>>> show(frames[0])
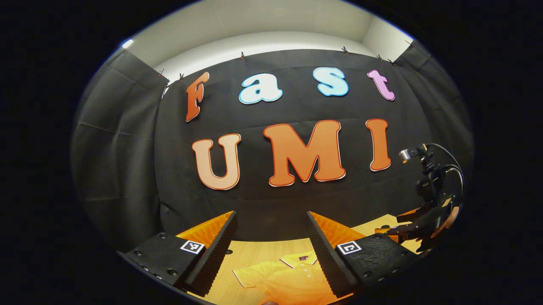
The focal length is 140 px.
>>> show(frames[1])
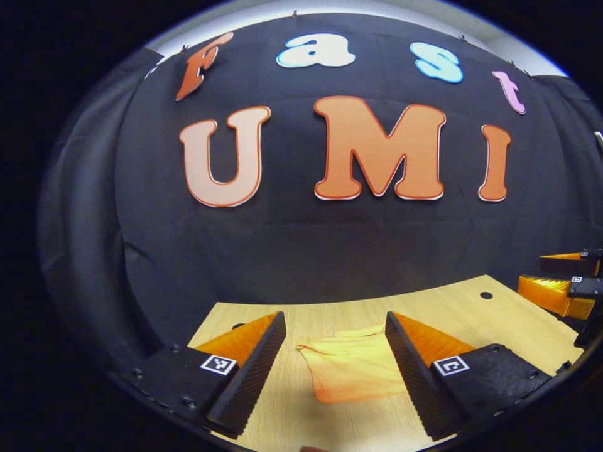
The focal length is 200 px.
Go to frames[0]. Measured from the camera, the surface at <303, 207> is six hundred sixteen millimetres away.
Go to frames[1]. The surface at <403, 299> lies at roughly five hundred twenty millimetres from the camera.
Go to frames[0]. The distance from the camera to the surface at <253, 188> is six hundred thirty-seven millimetres.
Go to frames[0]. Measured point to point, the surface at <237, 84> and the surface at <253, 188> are six hundred seventy-five millimetres apart.
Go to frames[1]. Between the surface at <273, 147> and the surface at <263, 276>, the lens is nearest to the surface at <273, 147>.
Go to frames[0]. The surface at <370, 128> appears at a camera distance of five hundred fifty-five millimetres.
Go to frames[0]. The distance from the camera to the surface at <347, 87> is six hundred nineteen millimetres.
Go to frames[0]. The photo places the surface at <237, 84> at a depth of six hundred ninety millimetres.
